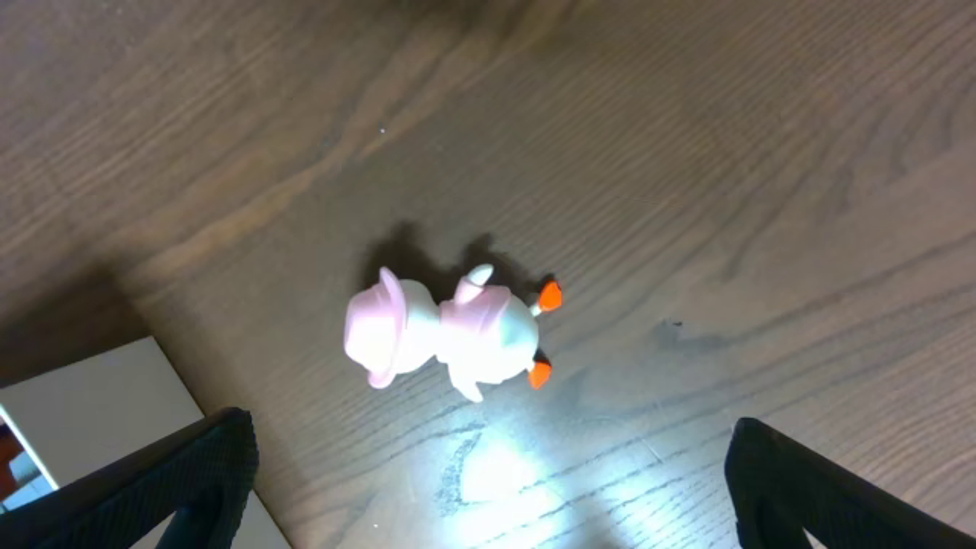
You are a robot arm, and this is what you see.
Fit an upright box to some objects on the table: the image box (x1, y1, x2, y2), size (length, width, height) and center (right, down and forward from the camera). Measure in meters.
1. pink and white figurine: [345, 265, 561, 403], [0.113, 0.071, 0.052], [-0.017, 0.031, 0.280] m

